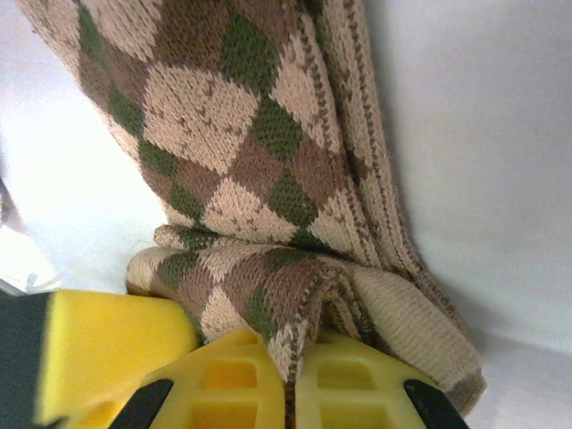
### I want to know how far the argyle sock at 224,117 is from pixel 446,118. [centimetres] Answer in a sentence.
The estimated distance from pixel 446,118 to the argyle sock at 224,117 is 4.3 centimeters.

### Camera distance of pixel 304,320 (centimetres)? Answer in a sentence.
The range from the camera to pixel 304,320 is 6.3 centimeters.

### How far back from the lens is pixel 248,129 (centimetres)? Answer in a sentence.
The camera's distance to pixel 248,129 comes out to 7.3 centimeters.

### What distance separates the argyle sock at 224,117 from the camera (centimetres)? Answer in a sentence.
Looking through the camera, the argyle sock at 224,117 is about 7.5 centimeters away.

